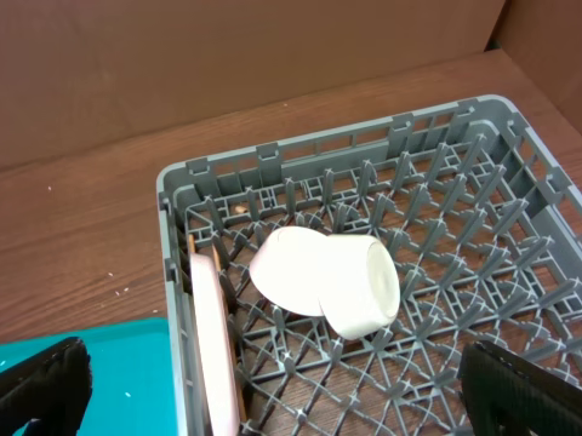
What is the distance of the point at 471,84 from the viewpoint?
2.291 ft

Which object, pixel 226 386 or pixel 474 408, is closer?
pixel 474 408

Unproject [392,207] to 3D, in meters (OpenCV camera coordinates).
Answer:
(0.141, -0.015, 0.559)

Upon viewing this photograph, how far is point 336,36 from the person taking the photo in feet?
2.038

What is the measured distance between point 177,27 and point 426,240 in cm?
44.1

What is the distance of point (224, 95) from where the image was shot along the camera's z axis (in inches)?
25.86

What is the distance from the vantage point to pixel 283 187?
1.900 ft

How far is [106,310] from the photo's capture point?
52.0cm

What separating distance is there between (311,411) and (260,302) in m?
0.140

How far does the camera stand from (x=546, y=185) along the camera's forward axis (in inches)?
19.54

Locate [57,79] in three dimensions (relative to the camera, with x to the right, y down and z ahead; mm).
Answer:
(-336, -200, 547)

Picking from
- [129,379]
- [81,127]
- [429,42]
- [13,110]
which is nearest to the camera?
[129,379]

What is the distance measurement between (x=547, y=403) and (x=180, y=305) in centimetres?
40.4

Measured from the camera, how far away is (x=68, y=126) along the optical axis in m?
0.620

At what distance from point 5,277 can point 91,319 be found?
16.0cm

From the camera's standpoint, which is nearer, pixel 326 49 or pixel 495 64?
pixel 326 49

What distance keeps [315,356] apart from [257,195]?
0.239 meters

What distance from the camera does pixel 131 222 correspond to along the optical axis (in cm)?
58.9

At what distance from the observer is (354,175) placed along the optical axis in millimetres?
599

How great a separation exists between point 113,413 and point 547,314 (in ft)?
1.740

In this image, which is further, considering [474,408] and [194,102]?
[194,102]

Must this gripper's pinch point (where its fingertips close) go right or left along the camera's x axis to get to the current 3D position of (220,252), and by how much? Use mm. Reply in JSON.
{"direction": "left", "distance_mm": 91}

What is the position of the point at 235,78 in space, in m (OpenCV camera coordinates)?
(-0.090, -0.227, 0.634)

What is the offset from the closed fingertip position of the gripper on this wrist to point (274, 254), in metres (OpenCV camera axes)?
(-0.014, 0.006, 0.338)

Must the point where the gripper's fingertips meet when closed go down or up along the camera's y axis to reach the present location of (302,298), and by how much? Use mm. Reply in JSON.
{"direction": "down", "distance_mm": 50}

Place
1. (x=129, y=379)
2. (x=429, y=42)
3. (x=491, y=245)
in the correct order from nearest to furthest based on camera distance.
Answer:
(x=129, y=379)
(x=491, y=245)
(x=429, y=42)

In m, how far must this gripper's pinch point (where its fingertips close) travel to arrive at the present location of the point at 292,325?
0.403
